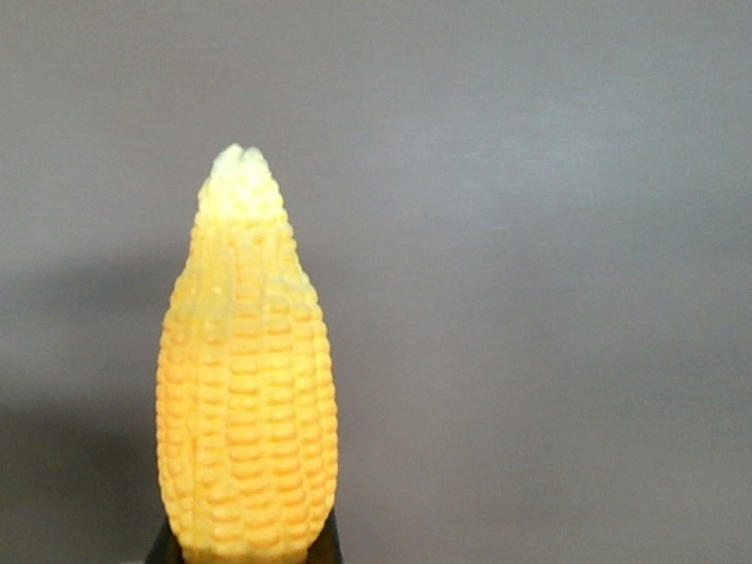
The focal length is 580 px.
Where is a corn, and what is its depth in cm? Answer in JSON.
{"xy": [245, 379], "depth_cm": 11.3}
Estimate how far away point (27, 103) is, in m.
0.320
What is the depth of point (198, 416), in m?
0.114
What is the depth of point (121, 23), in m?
0.310
